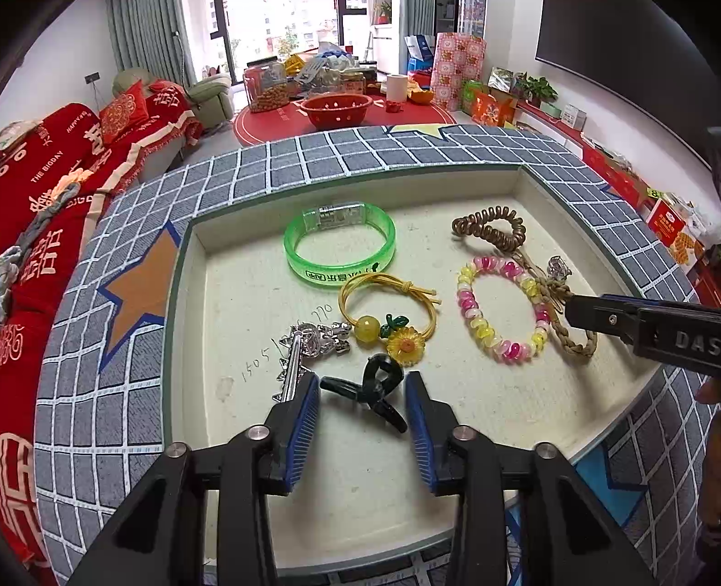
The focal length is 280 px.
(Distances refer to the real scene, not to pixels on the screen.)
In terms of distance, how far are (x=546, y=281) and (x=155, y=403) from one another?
26.8 centimetres

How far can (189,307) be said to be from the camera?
15.0 cm

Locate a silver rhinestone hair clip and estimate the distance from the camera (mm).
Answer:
(309,346), 139 mm

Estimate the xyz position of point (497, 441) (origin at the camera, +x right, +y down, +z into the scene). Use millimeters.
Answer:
(68, 72, 113)

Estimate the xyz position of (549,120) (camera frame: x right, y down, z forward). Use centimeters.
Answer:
(127.7, -120.1, 133.8)

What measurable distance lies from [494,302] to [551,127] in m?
2.03

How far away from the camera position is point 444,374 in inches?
5.35

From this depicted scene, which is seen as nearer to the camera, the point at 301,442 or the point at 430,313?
the point at 301,442

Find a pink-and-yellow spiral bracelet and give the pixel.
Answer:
[501, 309]

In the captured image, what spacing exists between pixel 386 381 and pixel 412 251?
0.10 meters

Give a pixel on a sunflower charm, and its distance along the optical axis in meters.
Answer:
(405, 346), 0.137 meters

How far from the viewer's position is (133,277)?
0.19 meters

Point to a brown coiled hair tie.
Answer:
(491, 225)

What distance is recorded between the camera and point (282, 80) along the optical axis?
3.004ft

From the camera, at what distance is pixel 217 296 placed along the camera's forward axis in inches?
6.82

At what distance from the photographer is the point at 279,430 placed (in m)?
0.08

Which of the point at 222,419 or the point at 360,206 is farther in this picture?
the point at 360,206

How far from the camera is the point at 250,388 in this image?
135 mm

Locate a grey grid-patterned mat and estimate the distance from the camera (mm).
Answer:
[130,406], 126 mm

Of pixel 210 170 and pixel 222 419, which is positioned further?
pixel 210 170

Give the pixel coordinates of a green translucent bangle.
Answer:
[339, 245]

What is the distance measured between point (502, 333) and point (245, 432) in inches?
5.58

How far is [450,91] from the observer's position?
74.05 inches
